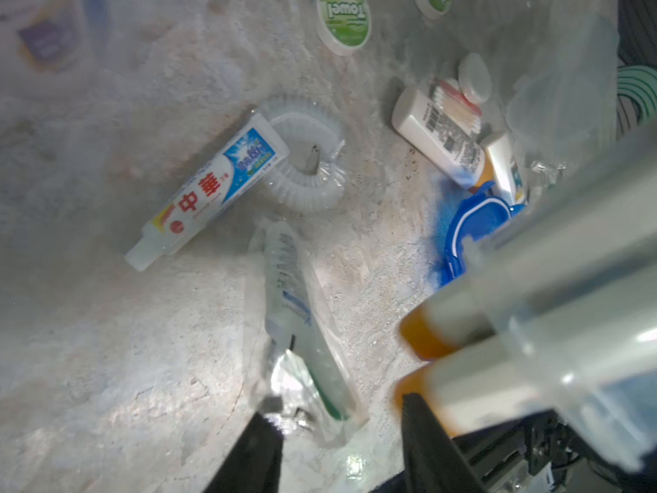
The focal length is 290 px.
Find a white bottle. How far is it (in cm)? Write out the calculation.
Position in the image: (422, 123)
Edges: (426, 156), (456, 124)
Size in the image = √((456 - 426)² + (156 - 124)²) = 44 px
Actual size ≈ 3.6 cm
Distance from the camera = focal length · actual size / size in the image = 290 · 3.6 / 44 = 23.7 cm
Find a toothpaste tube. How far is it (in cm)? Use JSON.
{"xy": [256, 149], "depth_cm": 18.2}
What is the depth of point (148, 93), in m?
0.158
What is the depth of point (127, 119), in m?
0.154
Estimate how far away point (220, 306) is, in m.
0.180
